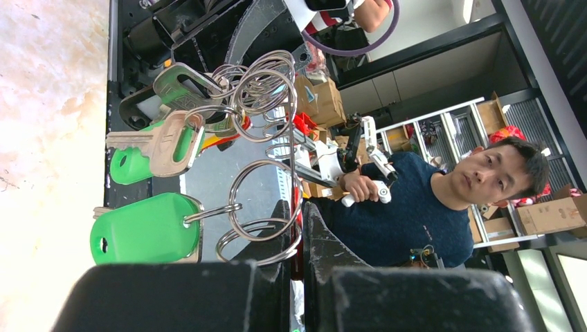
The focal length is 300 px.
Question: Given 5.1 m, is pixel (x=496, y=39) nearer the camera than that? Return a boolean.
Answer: true

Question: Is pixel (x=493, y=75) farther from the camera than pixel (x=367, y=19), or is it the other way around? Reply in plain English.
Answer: I'd go with pixel (x=493, y=75).

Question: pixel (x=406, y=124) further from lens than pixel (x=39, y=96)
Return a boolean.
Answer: true

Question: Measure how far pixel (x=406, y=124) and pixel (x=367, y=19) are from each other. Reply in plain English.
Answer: approx 2.53 m

